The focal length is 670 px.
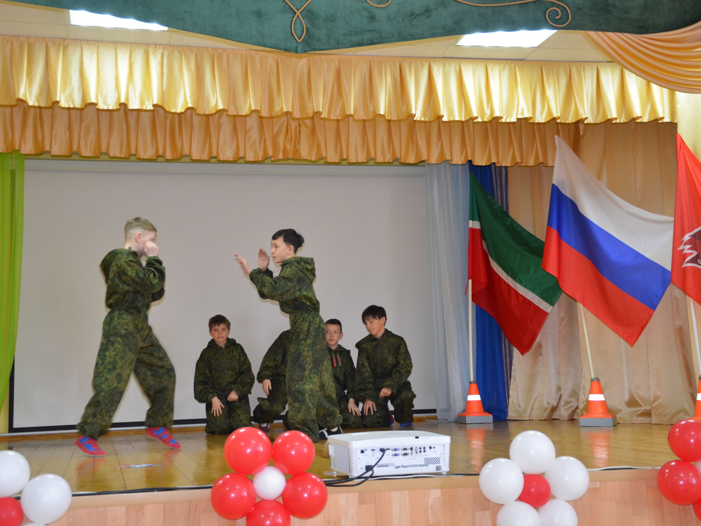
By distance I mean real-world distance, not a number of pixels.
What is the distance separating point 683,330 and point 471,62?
264 centimetres

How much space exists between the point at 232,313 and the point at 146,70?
253 centimetres

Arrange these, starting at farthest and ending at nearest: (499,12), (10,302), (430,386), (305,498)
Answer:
(430,386) > (10,302) > (499,12) > (305,498)

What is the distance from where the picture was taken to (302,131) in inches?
209

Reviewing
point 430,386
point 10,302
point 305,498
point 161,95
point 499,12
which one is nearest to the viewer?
point 305,498

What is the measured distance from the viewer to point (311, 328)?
4.02 m

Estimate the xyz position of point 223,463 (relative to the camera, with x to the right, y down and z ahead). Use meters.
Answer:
(-0.66, 1.04, 3.47)

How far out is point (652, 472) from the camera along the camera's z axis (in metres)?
2.90

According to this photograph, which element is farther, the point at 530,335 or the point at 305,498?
the point at 530,335

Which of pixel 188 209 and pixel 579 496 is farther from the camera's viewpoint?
pixel 188 209

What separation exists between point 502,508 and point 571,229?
3179mm

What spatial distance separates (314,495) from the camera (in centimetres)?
246

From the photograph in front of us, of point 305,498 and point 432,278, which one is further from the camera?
point 432,278

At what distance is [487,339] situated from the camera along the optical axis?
6.35 metres

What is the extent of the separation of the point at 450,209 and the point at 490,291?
86cm

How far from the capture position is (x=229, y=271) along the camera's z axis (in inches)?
253

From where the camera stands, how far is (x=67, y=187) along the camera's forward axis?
616cm

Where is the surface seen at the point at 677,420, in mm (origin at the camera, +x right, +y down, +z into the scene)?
(2459, 1183, 5111)

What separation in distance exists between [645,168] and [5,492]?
17.0 feet

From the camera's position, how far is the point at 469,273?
6.14 metres

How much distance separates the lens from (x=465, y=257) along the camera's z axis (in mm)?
6397

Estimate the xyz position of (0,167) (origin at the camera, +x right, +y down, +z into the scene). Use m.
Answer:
(-2.99, -0.81, 5.67)

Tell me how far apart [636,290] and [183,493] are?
3.77m
